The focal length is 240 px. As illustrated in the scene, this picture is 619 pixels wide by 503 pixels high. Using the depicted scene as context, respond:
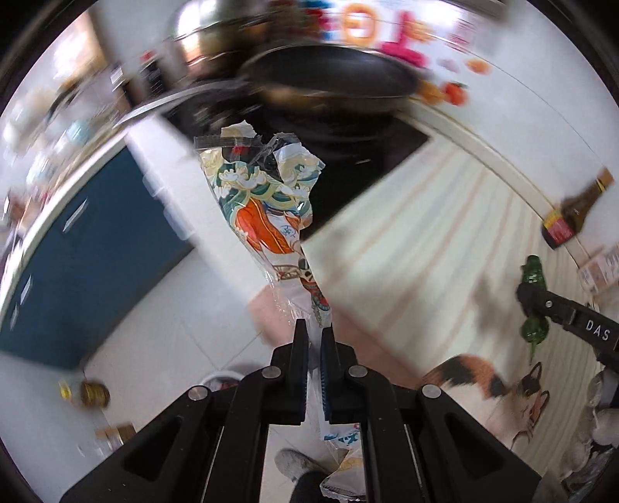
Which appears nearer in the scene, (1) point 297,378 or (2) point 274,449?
(1) point 297,378

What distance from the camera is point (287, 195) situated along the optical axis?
0.436ft

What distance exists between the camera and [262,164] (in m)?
0.131

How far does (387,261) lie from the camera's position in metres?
0.317

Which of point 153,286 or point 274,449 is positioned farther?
point 153,286

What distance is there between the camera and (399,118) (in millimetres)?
493

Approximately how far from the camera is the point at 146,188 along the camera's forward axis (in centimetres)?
75.8

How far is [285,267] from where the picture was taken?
0.445ft

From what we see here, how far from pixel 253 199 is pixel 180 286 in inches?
48.29

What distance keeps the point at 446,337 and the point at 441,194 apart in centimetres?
25.8

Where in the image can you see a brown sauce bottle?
(573, 217)

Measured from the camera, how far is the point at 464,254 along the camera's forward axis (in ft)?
1.056

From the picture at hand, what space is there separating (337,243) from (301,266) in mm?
201

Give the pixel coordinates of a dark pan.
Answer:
(329, 81)

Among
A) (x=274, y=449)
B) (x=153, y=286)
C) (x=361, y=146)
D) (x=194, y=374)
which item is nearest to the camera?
(x=361, y=146)

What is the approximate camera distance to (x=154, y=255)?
1.028 meters

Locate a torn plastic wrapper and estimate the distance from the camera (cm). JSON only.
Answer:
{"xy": [267, 209], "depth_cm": 13.1}

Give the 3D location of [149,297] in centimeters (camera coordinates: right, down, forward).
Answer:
(-91.2, 20.1, 111.2)

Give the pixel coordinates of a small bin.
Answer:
(224,381)

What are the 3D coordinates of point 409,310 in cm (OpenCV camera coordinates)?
(13.2, 6.3, 28.7)

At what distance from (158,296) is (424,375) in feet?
4.326
